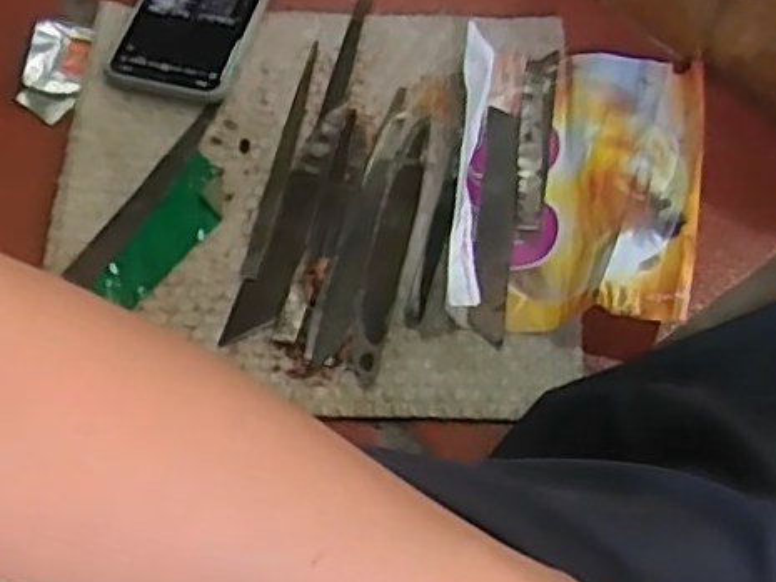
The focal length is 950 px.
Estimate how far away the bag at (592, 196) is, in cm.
57.5
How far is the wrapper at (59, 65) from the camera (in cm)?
60.8
